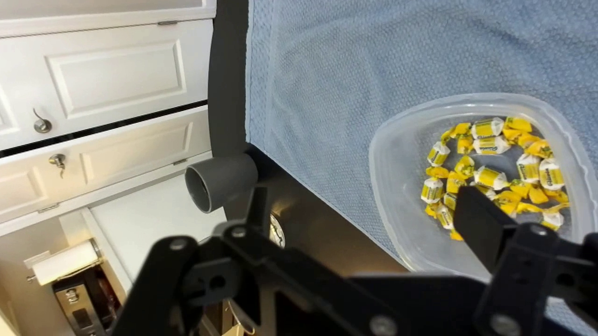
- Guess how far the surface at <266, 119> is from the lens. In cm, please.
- About 54.2 cm from the camera.
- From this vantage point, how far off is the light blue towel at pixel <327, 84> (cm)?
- Somewhere near 41.7 cm.
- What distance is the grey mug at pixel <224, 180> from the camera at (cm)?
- Looks like 57.3 cm.
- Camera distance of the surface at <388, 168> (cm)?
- Estimated at 35.5 cm.
